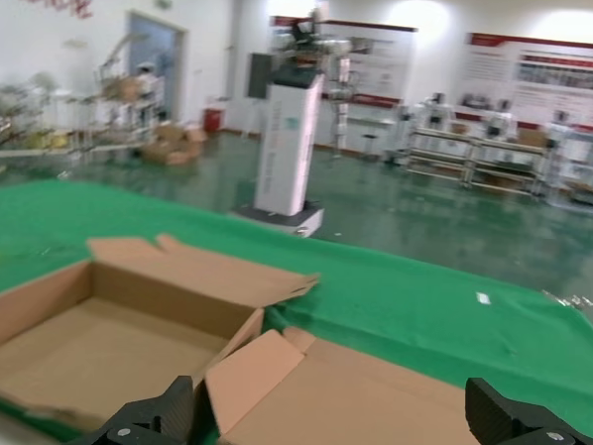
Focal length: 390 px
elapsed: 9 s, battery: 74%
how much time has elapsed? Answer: 9 seconds
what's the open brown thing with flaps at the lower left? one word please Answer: box
Which of the point at x=244, y=99 and the point at x=534, y=347 is at the greater distance from the camera? Answer in a sentence. Answer: Ranking the point at x=244, y=99 and the point at x=534, y=347 by depth, the farther comes out as the point at x=244, y=99.
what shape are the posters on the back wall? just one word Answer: rectangular
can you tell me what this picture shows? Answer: open cardboard on a green-covered table, with a tall white machine and shelves of equipment behind it in a big room with a shiny green floor.
What's the distance from my viewpoint to the point at x=376, y=191 in m? Answer in a sentence. Answer: From where the picture was taken, the point at x=376, y=191 is about 4.61 m away.
which one is more distant the point at x=290, y=72 or the spot near x=90, y=343
Answer in a sentence. Answer: For the point at x=290, y=72 versus the spot near x=90, y=343, the deeper object is the point at x=290, y=72.
